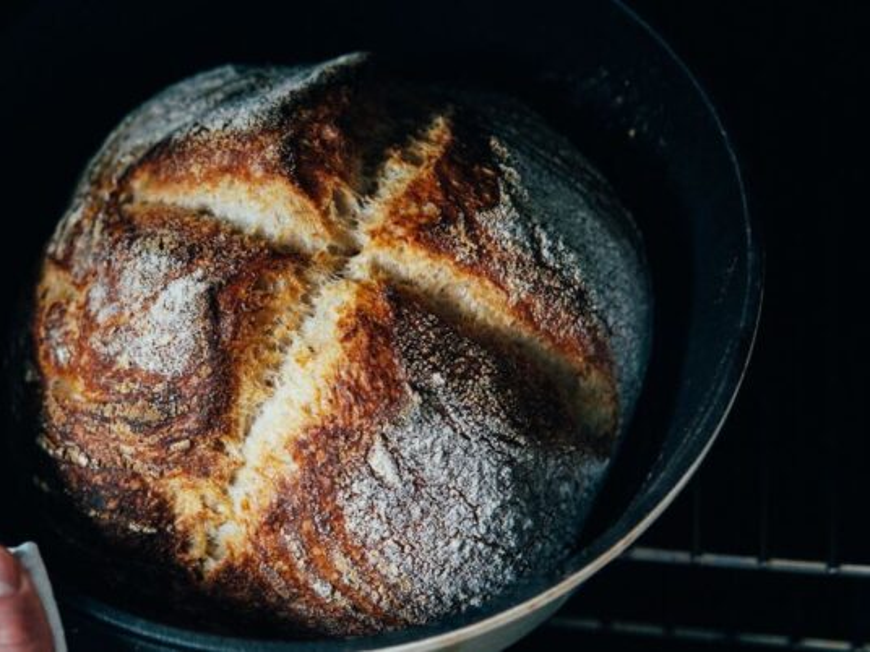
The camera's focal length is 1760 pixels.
### Before I do anything, I need to know how wide the round loaf of bread is.
20 cm.

### the depth at the round loaf of bread?
58 cm.

